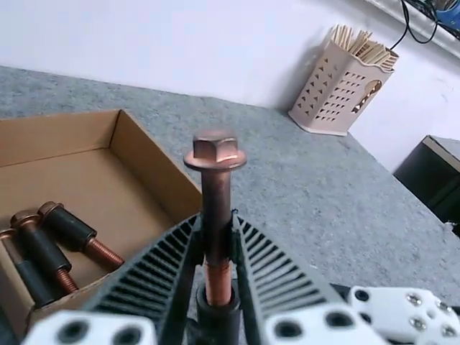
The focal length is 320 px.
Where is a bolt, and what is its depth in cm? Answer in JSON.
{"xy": [215, 195], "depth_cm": 11.4}
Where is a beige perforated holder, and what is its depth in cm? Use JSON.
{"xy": [345, 90], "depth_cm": 60.1}
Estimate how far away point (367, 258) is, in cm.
40.8
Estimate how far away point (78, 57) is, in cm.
41.8
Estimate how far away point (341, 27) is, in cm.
58.3
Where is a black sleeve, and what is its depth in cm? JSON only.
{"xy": [215, 316], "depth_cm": 12.6}
